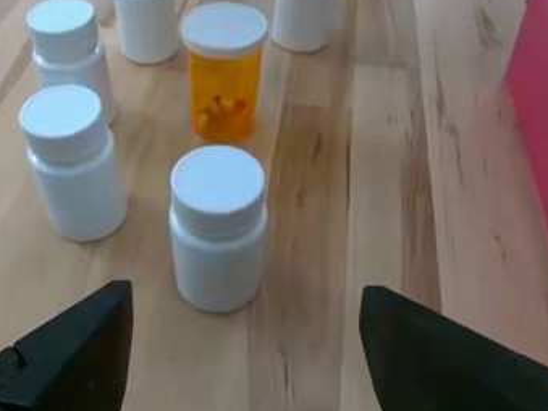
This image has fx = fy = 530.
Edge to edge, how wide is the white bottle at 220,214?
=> I'd put it at 3.7 cm.
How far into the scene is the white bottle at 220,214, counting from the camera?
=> I'd estimate 18.7 cm.
